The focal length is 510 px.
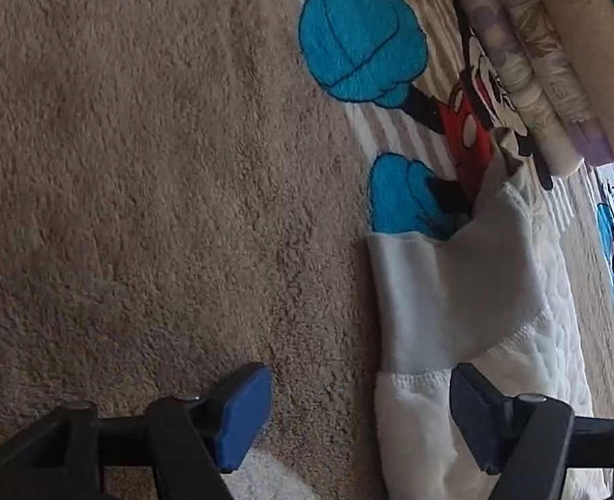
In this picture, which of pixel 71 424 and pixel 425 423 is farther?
pixel 425 423

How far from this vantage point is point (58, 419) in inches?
3.40

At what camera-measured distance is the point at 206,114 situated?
0.159 meters

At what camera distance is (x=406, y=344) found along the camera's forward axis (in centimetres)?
19.2

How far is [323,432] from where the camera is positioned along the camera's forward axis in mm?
170

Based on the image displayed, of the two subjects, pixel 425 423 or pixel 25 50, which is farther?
pixel 425 423

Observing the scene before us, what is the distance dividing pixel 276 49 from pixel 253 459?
0.490 ft

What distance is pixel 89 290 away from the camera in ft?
0.402

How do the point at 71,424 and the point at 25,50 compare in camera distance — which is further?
the point at 25,50

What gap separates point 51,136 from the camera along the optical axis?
120 mm

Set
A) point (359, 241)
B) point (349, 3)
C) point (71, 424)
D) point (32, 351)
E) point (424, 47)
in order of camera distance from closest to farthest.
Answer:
point (71, 424)
point (32, 351)
point (359, 241)
point (349, 3)
point (424, 47)

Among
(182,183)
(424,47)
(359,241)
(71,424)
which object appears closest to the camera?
(71,424)

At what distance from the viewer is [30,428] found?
0.083 meters

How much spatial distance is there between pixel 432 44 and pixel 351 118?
128 mm

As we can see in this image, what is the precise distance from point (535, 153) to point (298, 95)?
0.304 meters

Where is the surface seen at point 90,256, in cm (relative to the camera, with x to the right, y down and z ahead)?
(-5.7, 0.2, 12.4)

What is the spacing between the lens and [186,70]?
156mm

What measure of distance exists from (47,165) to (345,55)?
0.151 m

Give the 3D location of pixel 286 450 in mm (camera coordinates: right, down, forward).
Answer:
(-8, 66, 157)

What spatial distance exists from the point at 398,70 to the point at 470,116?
81 millimetres

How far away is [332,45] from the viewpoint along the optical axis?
0.716 ft

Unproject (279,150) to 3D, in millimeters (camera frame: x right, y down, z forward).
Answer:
(-10, -36, 181)

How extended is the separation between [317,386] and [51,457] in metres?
0.105
